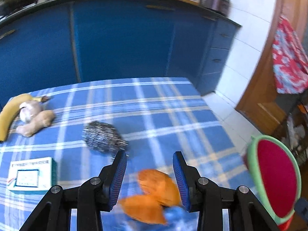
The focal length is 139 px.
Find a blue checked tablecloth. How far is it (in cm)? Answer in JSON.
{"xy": [154, 111], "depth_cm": 26.4}
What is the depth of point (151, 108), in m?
0.268
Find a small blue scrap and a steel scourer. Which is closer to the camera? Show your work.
Small blue scrap: at (174, 214), depth: about 12.2 cm
Steel scourer: at (102, 138), depth: about 16.9 cm
Depths: 12.2 < 16.9
Closer to the camera: small blue scrap
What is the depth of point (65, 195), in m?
0.063
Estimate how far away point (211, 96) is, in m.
1.322
